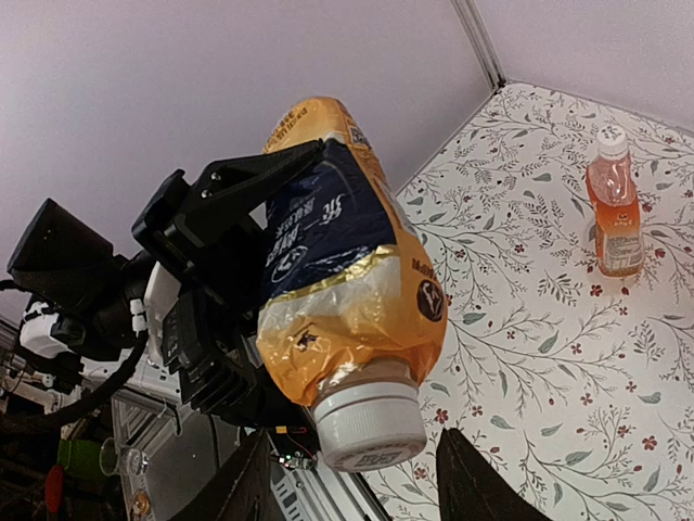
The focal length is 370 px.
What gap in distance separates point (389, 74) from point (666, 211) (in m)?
0.51

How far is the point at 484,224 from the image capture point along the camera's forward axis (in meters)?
0.54

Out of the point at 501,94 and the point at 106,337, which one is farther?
the point at 501,94

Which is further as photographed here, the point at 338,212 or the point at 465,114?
the point at 465,114

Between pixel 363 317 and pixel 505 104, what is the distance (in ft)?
2.31

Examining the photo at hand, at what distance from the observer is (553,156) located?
52.4 centimetres

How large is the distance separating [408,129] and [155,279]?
620 millimetres

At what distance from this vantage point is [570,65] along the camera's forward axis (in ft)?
1.73

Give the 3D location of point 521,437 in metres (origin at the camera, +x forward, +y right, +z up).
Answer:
(0.354, 0.195, -0.203)

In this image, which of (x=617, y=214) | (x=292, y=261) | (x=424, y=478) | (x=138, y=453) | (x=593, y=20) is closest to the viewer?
(x=424, y=478)

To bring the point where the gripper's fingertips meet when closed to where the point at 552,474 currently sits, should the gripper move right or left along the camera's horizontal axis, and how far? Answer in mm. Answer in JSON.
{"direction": "right", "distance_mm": 219}

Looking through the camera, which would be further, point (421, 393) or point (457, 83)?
point (457, 83)

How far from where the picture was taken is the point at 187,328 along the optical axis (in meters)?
0.13

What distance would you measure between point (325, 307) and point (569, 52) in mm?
678

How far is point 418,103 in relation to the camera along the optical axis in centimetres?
67.2

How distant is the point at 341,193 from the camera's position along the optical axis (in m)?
0.14

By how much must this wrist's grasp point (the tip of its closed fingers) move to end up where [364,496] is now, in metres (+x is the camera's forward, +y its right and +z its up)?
(0.317, 0.020, -0.255)

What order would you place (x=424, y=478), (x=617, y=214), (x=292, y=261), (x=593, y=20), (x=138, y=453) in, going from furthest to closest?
(x=138, y=453) > (x=593, y=20) > (x=617, y=214) > (x=292, y=261) > (x=424, y=478)

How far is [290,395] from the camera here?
0.11 meters

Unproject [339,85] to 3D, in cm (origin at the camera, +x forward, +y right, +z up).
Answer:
(58.2, -1.5, 29.4)

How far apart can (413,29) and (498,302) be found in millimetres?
505

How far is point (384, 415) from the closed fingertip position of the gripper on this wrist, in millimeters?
17

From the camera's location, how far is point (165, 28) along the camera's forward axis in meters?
0.41

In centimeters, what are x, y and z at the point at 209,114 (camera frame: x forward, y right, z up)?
(50.4, -21.0, 21.7)

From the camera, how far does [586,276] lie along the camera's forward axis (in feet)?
1.33

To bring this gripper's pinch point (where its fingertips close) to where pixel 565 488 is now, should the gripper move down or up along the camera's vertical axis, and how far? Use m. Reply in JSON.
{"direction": "down", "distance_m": 0.193}

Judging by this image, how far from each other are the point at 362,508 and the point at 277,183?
1.402 ft
